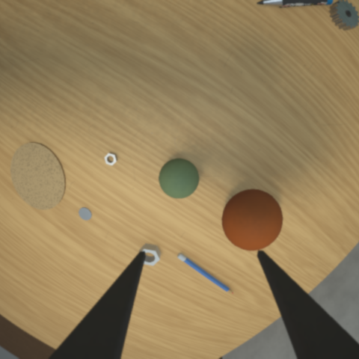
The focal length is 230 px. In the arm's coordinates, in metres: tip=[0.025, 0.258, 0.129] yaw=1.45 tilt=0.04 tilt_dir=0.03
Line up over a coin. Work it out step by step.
Coin: at (85, 213)
Going straight down, the gripper lands at: (194, 185)
Gap right in the image ~ -0.141 m
Gap up in the image ~ -0.039 m
Image right, in the arm's axes = (cos(yaw), sin(yaw)) = (cos(1.45), sin(1.45)) = (0.121, 0.993)
Image up, in the arm's axes = (-sin(yaw), cos(yaw)) = (-0.993, 0.121)
Move = gap right * image right + gap up * image up = -0.141 * (0.121, 0.993) + (-0.039) * (-0.993, 0.121) = (0.022, -0.145) m
New position = tip + move = (0.025, 0.258) + (0.022, -0.145) = (0.047, 0.113) m
Distance to move = sqrt(0.022**2 + (-0.145)**2) = 0.147 m
Lined up to begin with (within 0.02 m)? 0.147 >= 0.02, so no
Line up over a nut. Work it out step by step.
Nut: at (152, 250)
Going straight down, the gripper lands at: (194, 185)
Gap right in the image ~ -0.052 m
Gap up in the image ~ -0.084 m
Image right, in the arm's axes = (cos(yaw), sin(yaw)) = (cos(1.45), sin(1.45)) = (0.121, 0.993)
Image up, in the arm's axes = (-sin(yaw), cos(yaw)) = (-0.993, 0.121)
Move = gap right * image right + gap up * image up = -0.052 * (0.121, 0.993) + (-0.084) * (-0.993, 0.121) = (0.077, -0.062) m
New position = tip + move = (0.025, 0.258) + (0.077, -0.062) = (0.102, 0.196) m
Distance to move = sqrt(0.077**2 + (-0.062)**2) = 0.099 m
Lined up to begin with (within 0.02 m)? 0.099 >= 0.02, so no
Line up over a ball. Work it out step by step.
Ball: at (178, 178)
Going straight down, the gripper lands at: (194, 185)
Gap right in the image ~ -0.017 m
Gap up in the image ~ 0.022 m
Image right, in the arm's axes = (cos(yaw), sin(yaw)) = (cos(1.45), sin(1.45)) = (0.121, 0.993)
Image up, in the arm's axes = (-sin(yaw), cos(yaw)) = (-0.993, 0.121)
Move = gap right * image right + gap up * image up = -0.017 * (0.121, 0.993) + 0.022 * (-0.993, 0.121) = (-0.024, -0.014) m
New position = tip + move = (0.025, 0.258) + (-0.024, -0.014) = (0.001, 0.244) m
Distance to move = sqrt((-0.024)**2 + (-0.014)**2) = 0.028 m
Lined up to begin with (within 0.02 m)? 0.028 >= 0.02, so no
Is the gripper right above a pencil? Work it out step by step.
Pencil: at (203, 272)
Going straight down, the gripper lands at: (194, 185)
Gap right in the image ~ 0.015 m
Gap up in the image ~ -0.128 m
Image right, in the arm's axes = (cos(yaw), sin(yaw)) = (cos(1.45), sin(1.45)) = (0.121, 0.993)
Image up, in the arm's axes = (-sin(yaw), cos(yaw)) = (-0.993, 0.121)
Move = gap right * image right + gap up * image up = 0.015 * (0.121, 0.993) + (-0.128) * (-0.993, 0.121) = (0.129, -0.001) m
New position = tip + move = (0.025, 0.258) + (0.129, -0.001) = (0.154, 0.257) m
Distance to move = sqrt(0.129**2 + (-0.001)**2) = 0.129 m
Lined up (within 0.02 m)? 0.129 >= 0.02, so no
